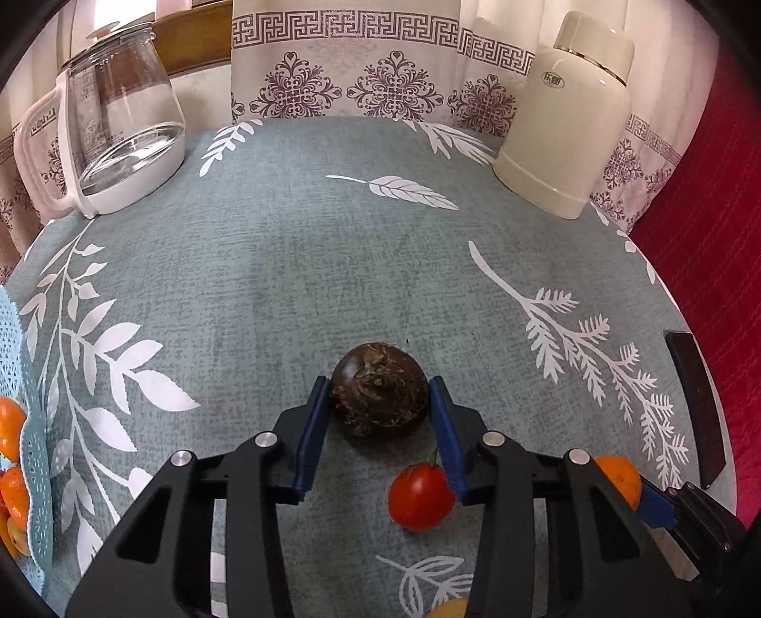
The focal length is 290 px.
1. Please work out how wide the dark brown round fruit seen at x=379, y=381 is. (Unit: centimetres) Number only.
3.9
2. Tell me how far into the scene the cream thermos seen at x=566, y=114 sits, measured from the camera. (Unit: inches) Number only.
7.5
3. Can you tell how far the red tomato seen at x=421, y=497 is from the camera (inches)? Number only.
3.4
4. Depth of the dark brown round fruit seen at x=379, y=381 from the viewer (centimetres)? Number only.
10.9
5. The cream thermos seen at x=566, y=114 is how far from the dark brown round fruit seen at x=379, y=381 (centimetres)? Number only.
29.5
